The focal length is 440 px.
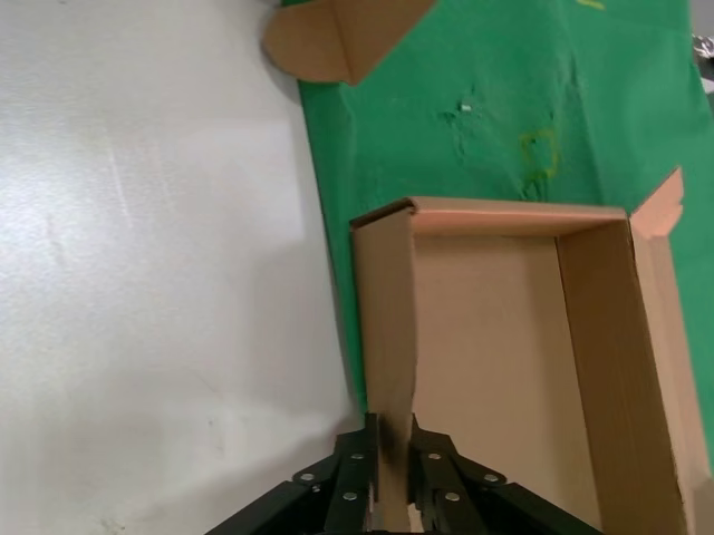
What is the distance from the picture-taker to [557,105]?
0.361 metres

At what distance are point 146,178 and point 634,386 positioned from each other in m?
0.283

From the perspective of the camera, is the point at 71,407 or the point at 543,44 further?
the point at 543,44

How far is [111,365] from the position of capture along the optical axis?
0.540ft

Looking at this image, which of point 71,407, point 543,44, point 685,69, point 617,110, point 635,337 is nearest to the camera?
point 71,407

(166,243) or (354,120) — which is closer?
(166,243)

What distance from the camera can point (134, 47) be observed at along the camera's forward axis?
18.3 cm

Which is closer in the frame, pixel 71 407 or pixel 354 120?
pixel 71 407

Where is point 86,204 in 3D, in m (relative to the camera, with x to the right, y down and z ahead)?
(-0.104, -0.025, 0.166)

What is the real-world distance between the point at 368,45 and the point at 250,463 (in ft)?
0.649

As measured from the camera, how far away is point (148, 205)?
7.02 inches

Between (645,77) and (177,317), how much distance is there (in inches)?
20.76

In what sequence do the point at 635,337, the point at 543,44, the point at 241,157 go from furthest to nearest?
the point at 543,44 > the point at 635,337 > the point at 241,157

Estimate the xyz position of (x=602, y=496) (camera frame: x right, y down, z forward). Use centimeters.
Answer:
(15.2, 14.2, 27.0)

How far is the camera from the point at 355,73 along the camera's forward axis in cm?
21.9

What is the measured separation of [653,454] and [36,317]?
0.313 m

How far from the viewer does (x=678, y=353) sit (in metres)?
0.416

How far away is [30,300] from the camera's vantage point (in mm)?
153

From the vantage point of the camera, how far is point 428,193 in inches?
10.72

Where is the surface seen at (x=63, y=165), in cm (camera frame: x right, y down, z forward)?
(-11.2, -3.9, 16.3)

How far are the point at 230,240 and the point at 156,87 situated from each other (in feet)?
0.236

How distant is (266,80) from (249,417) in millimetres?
160

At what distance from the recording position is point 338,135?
22.7 centimetres
